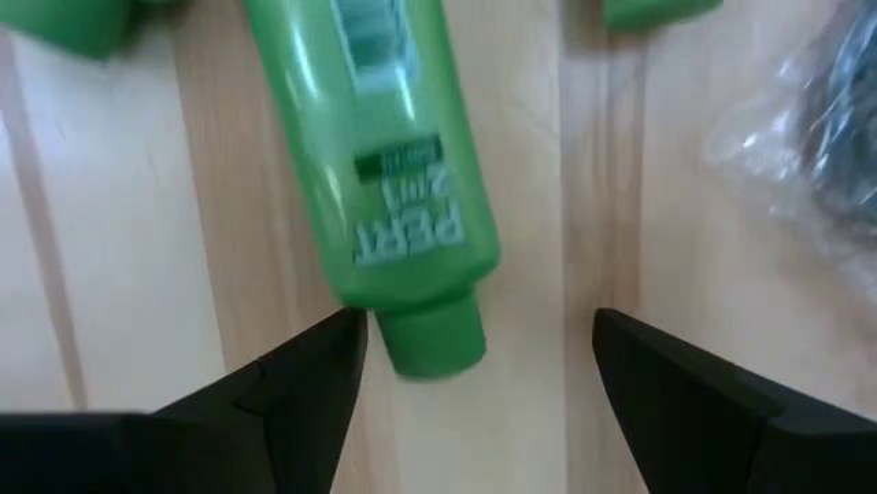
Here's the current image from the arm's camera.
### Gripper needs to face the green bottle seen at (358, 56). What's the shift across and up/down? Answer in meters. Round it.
0.03 m left, 0.06 m up

